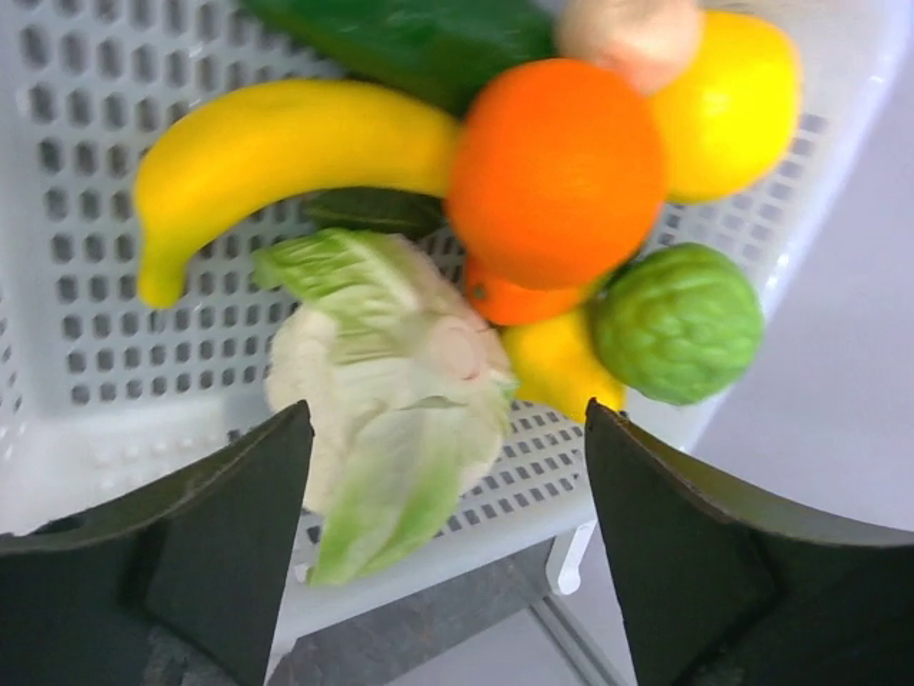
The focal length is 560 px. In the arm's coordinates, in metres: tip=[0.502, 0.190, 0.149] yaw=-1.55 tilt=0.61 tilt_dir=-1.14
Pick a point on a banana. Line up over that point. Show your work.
Banana: at (272, 143)
Going straight down, the gripper lands at: (324, 288)
Error right in the image ≈ -0.007 m
Error up in the image ≈ 0.052 m
Image right, in the arm's axes = (cos(yaw), sin(yaw)) = (cos(-1.55), sin(-1.55)) = (0.021, -1.000)
Image up, in the arm's axes = (-sin(yaw), cos(yaw)) = (1.000, 0.021)
Move = error right × image right + error up × image up = -0.007 × (0.021, -1.000) + 0.052 × (1.000, 0.021) = (0.052, 0.008) m
Goal = tip + move = (0.502, 0.190) + (0.052, 0.008) = (0.554, 0.198) m
Distance to move = √(0.052² + 0.008²) = 0.053 m
Lined up before moving (within 0.02 m)? 0.053 ≥ 0.02, so no
